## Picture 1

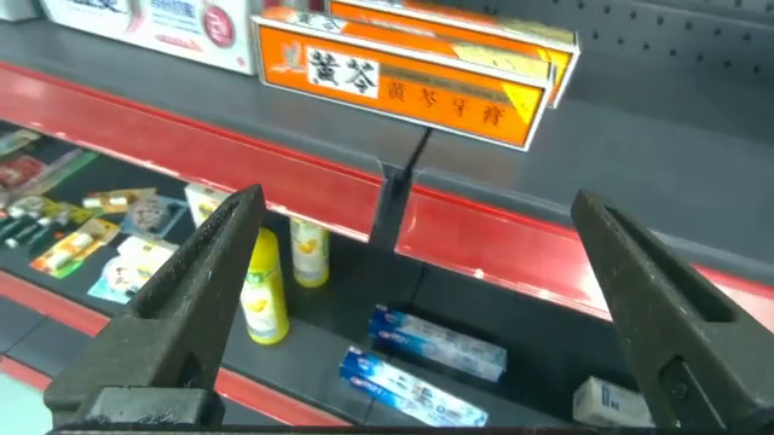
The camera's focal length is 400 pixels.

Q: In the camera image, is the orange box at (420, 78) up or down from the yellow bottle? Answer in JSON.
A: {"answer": "up"}
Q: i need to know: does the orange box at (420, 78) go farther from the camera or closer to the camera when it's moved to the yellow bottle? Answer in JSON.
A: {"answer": "farther"}
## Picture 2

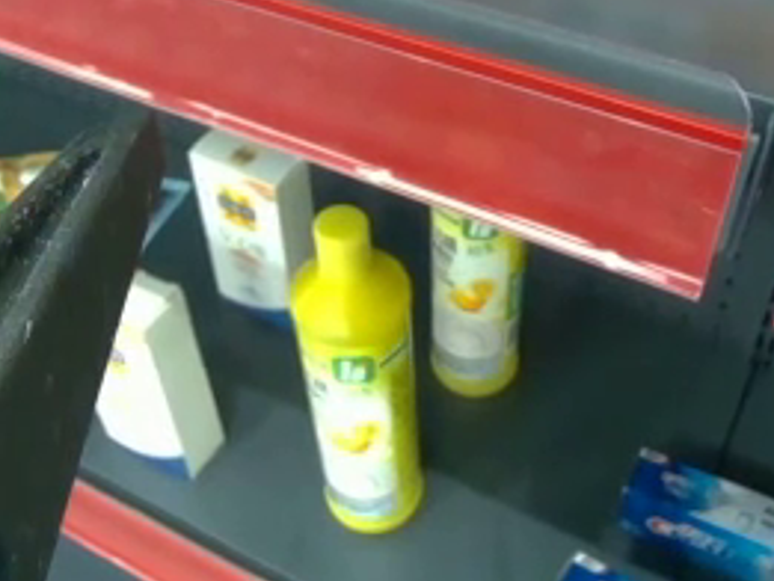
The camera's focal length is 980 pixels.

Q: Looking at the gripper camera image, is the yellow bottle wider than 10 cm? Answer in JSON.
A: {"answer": false}
